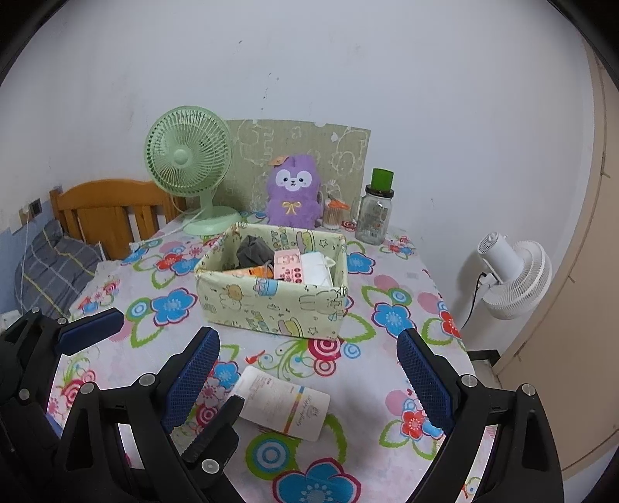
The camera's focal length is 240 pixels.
> Estimate the distance between the camera and the green desk fan at 190,166. [millimetres]
434 mm
> The toothpick holder at 335,213 is it farther from camera than the pink pack at 288,267?
yep
> between the dark cloth at 253,247 and the white soft pack at 282,402 which is further from camera
the dark cloth
> Report the depth value at the pale green fabric box at 271,305. [millimetres]
290 mm
> Tell me how far into the scene the surface at 190,214 sits, measured from the camera. [millimetres]
626 mm
> Find which of the white fan at 510,279 and the surface at 363,333 lies farther from the camera.
the white fan at 510,279
> How much extra distance from the camera does the surface at 376,204 have compared with the surface at 433,329? [millimetres]
186 mm
